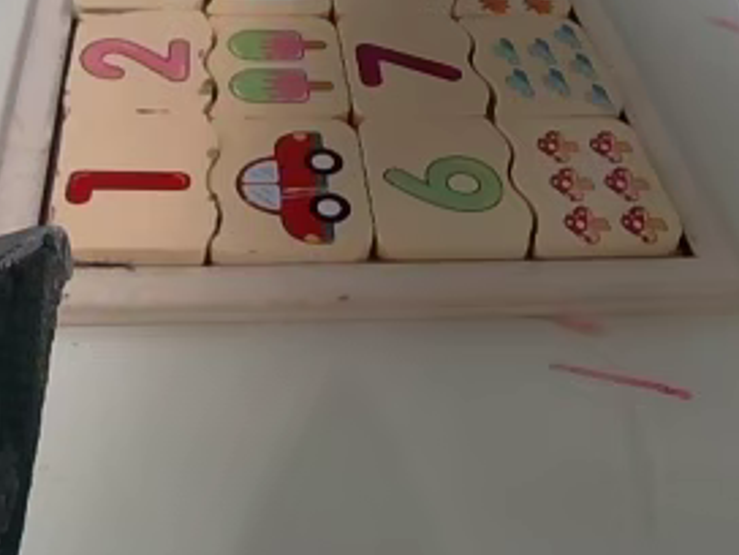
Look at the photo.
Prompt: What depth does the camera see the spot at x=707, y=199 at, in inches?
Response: 8.1

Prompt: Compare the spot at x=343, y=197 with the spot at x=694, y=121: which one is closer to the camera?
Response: spot at x=343, y=197

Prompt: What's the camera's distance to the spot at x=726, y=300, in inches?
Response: 7.4

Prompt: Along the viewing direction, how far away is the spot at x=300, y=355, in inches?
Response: 6.7

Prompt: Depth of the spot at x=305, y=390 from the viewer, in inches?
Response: 6.5

